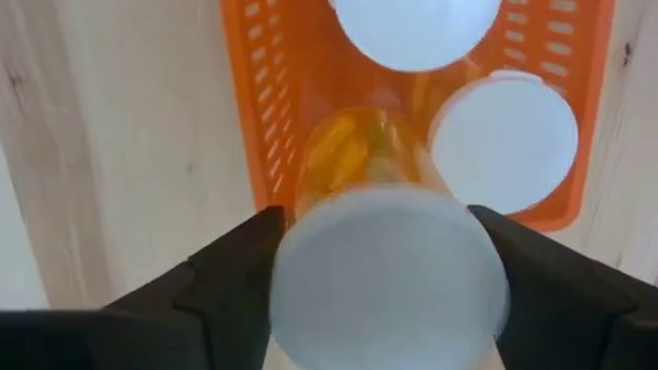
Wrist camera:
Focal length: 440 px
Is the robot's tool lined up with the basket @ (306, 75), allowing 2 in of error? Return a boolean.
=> true
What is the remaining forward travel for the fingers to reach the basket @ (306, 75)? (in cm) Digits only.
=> 9.3
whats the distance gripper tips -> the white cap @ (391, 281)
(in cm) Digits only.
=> 3.4
